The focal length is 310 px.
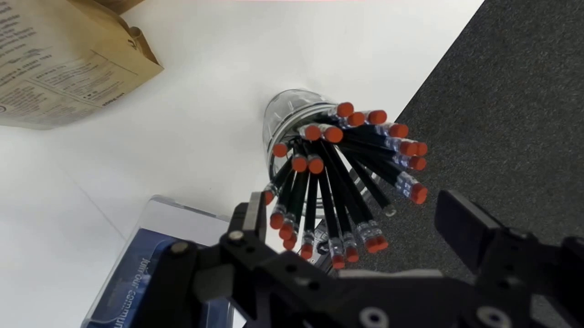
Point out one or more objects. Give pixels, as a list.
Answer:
- slim black pencils (342, 178)

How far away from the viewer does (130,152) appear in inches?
12.89

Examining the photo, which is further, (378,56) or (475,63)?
(475,63)

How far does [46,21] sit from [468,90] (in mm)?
1285

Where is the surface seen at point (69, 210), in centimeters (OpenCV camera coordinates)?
(-23.8, 5.1, 34.1)

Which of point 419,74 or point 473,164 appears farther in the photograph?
point 473,164

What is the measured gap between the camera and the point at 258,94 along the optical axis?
32.4 cm

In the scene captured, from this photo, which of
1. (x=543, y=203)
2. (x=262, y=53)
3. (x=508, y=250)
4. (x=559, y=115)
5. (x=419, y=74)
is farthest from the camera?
(x=543, y=203)

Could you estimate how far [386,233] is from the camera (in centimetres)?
134.2

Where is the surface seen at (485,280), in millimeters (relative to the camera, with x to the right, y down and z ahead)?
(55, 33, 87)

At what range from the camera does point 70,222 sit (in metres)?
0.345

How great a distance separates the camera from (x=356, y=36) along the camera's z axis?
31.7cm

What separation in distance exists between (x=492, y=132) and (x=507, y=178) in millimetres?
237

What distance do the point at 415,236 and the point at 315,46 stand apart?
49.74 inches

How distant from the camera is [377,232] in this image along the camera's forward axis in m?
0.190

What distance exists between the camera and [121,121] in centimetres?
31.5

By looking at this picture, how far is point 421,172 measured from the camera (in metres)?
1.252

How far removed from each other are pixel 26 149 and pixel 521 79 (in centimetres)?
145.2
